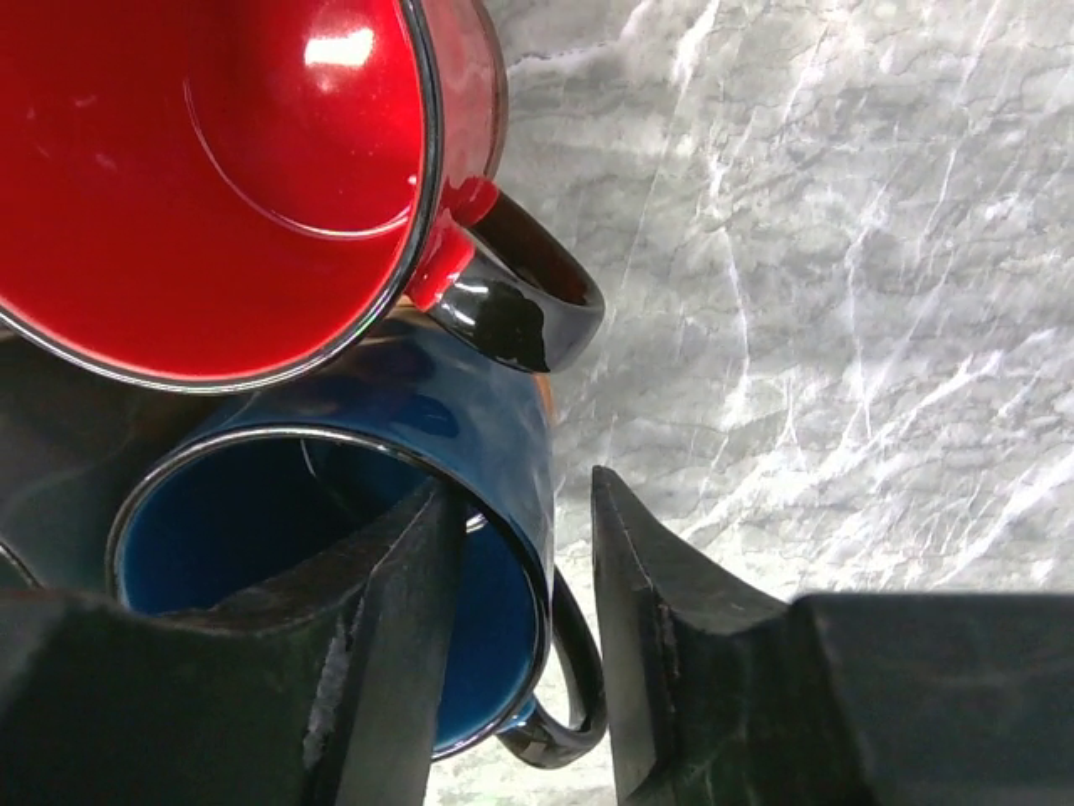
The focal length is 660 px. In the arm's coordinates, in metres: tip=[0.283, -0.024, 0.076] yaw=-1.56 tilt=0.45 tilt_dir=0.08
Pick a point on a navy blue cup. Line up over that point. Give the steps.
Navy blue cup: at (307, 457)
Spot straight below the gripper: (526, 481)
Offset right in the image ≈ -0.070 m
Offset up in the image ≈ -0.020 m, ignoring height (the point only appears above the landing spot because of the viewpoint)
Image right, in the arm's axes = (cos(yaw), sin(yaw)) = (cos(-1.56), sin(-1.56)) = (0.011, -1.000)
Image up, in the arm's axes = (-sin(yaw), cos(yaw)) = (1.000, 0.011)
Move = offset right × image right + offset up × image up = -0.070 × (0.011, -1.000) + (-0.020) × (1.000, 0.011) = (-0.021, 0.070) m
Goal = tip + move = (0.283, -0.024) + (-0.021, 0.070) = (0.262, 0.046) m
Distance to move = √((-0.021)² + 0.070²) = 0.073 m
Lined up before the move (within 0.02 m)? 0.073 ≥ 0.02, so no
